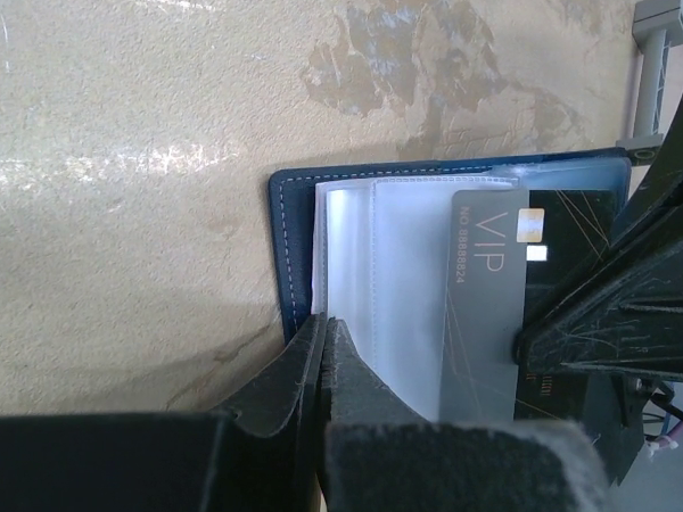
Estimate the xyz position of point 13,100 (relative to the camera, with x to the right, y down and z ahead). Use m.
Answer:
(-0.073, -0.035, 0.099)

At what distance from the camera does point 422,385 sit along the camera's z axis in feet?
0.531

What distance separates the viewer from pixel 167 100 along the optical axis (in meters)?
0.121

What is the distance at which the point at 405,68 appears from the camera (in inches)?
7.11

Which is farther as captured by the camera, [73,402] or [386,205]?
[386,205]

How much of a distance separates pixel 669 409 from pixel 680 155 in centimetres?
33.1

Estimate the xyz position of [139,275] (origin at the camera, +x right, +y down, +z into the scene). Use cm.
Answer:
(-5.3, 0.5, 11.7)

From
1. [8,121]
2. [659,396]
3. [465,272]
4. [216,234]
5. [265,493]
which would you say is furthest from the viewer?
[659,396]

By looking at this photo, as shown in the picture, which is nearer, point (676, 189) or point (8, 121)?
point (8, 121)

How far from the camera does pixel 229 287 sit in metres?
0.134

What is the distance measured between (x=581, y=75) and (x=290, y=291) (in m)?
0.266

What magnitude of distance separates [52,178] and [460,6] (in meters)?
0.186

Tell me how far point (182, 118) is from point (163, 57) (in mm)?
16

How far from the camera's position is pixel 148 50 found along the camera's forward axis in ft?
0.384

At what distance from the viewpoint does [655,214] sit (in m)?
0.142

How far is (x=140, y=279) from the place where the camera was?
0.117 meters

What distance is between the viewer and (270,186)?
0.139m

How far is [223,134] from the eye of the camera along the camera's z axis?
131 millimetres

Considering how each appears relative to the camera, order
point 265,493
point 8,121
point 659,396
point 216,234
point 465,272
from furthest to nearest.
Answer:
point 659,396 → point 465,272 → point 216,234 → point 8,121 → point 265,493

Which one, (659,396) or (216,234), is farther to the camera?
(659,396)

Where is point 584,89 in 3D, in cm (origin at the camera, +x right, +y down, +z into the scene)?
(16.5, -11.3, 29.6)

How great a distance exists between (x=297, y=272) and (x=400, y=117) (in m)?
0.080
